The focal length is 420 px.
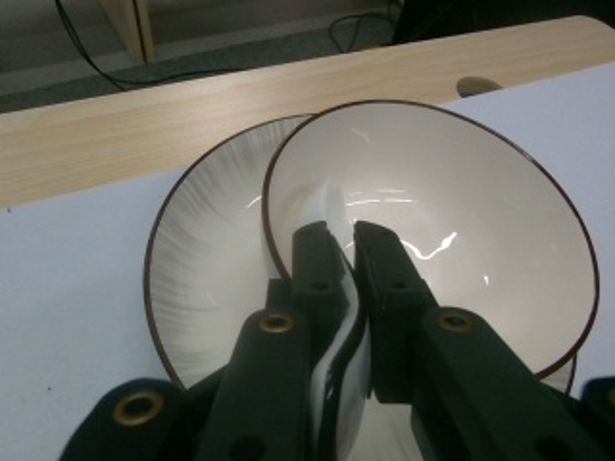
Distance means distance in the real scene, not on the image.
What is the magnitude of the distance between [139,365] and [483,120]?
0.268 metres

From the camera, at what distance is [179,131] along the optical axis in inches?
10.99

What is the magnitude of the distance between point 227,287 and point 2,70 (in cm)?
145.2

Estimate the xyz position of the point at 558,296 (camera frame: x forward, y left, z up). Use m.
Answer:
(0.142, -0.085, -0.023)

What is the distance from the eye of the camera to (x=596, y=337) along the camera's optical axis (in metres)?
0.209

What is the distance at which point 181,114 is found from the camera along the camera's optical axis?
289 mm

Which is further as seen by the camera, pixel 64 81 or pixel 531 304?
pixel 64 81

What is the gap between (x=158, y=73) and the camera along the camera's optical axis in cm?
131.8

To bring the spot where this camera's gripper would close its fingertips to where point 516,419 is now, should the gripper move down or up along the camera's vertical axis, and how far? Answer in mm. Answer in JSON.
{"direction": "down", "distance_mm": 18}

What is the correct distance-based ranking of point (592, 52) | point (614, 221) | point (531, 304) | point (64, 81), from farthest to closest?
1. point (64, 81)
2. point (592, 52)
3. point (614, 221)
4. point (531, 304)

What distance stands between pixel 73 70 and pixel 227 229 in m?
1.371

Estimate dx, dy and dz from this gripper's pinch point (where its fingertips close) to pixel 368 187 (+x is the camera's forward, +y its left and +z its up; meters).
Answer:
(0.071, -0.018, 0.025)

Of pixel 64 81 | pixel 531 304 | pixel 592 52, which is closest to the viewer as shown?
pixel 531 304

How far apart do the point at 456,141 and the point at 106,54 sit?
1457 millimetres

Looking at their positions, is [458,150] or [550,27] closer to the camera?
[458,150]

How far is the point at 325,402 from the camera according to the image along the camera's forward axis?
6.4cm

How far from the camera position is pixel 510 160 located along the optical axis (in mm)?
169

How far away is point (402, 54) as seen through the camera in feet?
1.230

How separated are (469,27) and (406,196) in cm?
130.8

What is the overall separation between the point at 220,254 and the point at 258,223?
2.7cm

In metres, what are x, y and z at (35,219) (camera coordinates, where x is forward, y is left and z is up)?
(0.197, 0.131, 0.005)

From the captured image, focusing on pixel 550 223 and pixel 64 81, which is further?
pixel 64 81

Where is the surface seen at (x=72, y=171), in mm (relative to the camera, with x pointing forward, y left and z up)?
(247, 142, 35)

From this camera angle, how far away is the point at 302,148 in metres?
0.158

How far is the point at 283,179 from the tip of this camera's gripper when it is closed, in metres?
0.045

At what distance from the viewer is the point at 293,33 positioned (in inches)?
61.99

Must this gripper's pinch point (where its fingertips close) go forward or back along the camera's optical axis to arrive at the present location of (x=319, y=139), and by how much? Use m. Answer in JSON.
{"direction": "forward", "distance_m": 0.051}
